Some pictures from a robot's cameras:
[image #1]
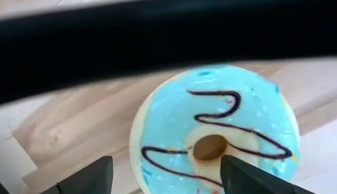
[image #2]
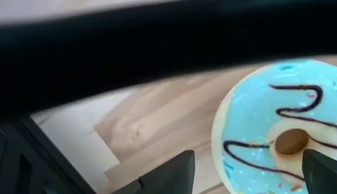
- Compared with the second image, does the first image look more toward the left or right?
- Right
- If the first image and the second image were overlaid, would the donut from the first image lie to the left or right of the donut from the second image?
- Left
